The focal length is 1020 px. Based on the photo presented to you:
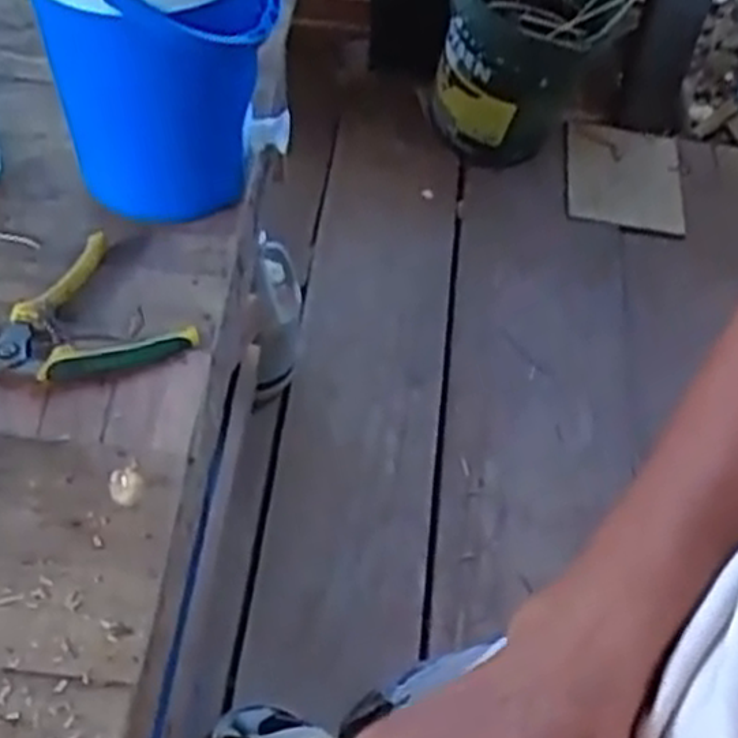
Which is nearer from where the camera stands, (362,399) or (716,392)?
(716,392)

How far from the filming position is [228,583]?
1.54 meters

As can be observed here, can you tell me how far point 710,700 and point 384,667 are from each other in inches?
43.83

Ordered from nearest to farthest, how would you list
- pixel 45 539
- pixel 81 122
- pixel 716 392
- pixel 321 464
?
pixel 716 392
pixel 45 539
pixel 81 122
pixel 321 464

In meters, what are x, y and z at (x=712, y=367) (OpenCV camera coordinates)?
(0.138, 0.001, 0.419)

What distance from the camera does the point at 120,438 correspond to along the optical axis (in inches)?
29.14

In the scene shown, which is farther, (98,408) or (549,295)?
(549,295)

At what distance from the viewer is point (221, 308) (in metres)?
0.87

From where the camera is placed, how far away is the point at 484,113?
2.18 m

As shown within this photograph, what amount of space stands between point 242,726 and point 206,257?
70.5cm

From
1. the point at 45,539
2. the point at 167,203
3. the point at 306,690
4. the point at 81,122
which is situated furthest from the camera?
the point at 306,690

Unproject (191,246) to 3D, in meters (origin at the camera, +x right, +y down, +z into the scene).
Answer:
(-0.150, -0.102, 0.876)

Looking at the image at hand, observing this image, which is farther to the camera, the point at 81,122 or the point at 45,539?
the point at 81,122

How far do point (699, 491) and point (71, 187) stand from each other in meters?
0.68

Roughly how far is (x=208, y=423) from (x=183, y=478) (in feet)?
0.23

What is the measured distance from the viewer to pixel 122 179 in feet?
3.42

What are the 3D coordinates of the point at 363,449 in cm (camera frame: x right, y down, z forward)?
(-1.1, 15.0, 186.2)

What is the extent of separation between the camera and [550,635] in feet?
1.13

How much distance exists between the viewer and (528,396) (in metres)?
1.76

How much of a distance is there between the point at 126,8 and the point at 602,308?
1358 millimetres

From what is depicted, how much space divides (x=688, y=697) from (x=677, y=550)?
61 mm

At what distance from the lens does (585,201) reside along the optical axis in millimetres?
2297

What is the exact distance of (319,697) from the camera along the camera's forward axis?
131.3 centimetres
